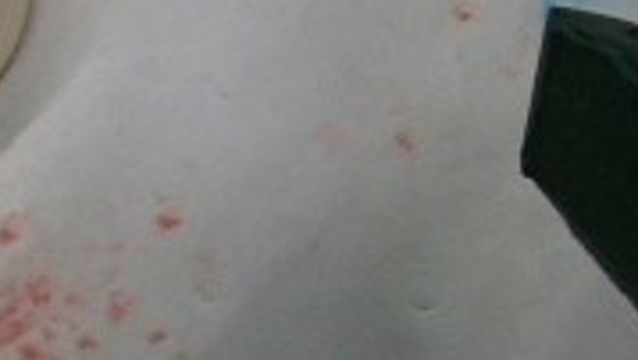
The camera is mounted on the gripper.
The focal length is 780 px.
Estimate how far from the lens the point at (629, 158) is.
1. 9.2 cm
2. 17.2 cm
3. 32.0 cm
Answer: 1.
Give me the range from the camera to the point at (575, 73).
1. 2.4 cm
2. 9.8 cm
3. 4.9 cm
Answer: 2.
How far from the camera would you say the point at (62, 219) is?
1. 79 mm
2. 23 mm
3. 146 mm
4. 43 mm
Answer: 3.
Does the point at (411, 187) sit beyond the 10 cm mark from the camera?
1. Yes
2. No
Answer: 1.
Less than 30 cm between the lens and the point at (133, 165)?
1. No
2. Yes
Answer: 2.
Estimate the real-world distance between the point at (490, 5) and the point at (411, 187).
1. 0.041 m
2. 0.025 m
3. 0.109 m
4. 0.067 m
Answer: 1.
